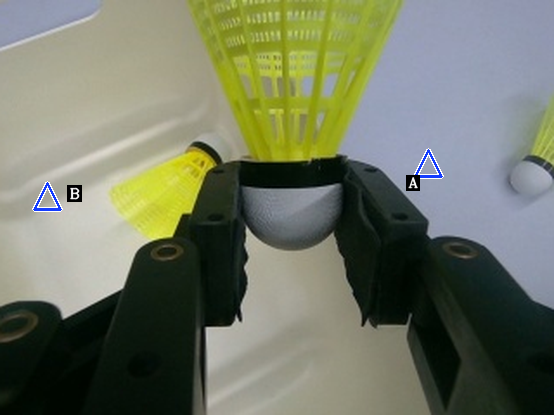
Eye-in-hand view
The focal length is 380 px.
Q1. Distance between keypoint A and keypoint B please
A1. Keypoint A and keypoint B are 281 millimetres apart.

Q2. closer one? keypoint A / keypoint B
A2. Between keypoint A and keypoint B, the lens is nearest to keypoint B.

